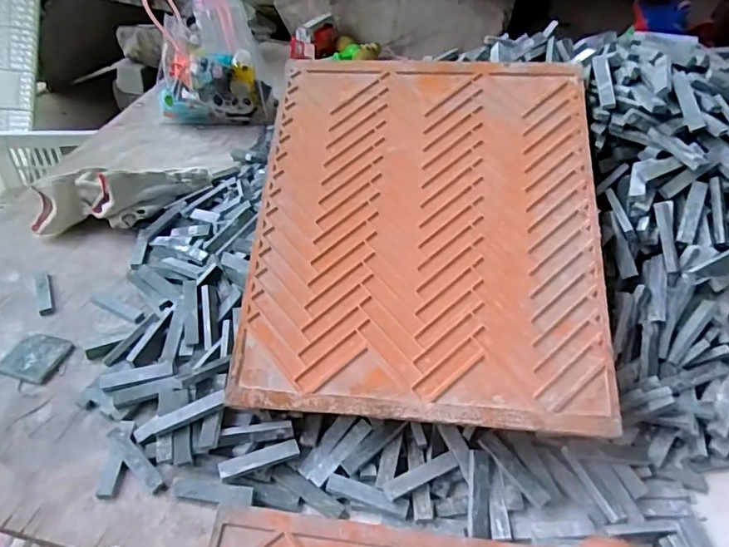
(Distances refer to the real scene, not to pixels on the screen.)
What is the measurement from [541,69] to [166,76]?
1.693 feet

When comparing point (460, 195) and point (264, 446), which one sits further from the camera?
point (460, 195)

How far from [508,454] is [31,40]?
119.4 cm

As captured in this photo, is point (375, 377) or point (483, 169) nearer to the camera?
point (375, 377)

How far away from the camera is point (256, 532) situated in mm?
399

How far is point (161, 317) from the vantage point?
50.6 centimetres

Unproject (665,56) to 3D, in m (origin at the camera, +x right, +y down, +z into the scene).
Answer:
(0.295, -0.213, 0.550)

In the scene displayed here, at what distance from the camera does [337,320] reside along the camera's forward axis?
0.457 m

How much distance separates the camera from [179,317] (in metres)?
0.508

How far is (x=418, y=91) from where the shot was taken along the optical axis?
0.543m

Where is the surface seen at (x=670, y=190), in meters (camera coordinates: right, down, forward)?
(0.281, -0.076, 0.516)

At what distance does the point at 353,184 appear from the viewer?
1.659 ft

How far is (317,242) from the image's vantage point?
483mm

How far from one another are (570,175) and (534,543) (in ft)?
1.007

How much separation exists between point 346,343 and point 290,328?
0.048 m

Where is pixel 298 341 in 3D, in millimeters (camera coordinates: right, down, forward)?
(-55, 56, 449)

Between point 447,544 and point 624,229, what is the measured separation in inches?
12.22

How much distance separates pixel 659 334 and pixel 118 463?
1.545 ft

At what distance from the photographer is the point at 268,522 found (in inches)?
15.85

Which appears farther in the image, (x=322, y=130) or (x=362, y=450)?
(x=322, y=130)

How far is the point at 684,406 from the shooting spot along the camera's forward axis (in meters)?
0.468
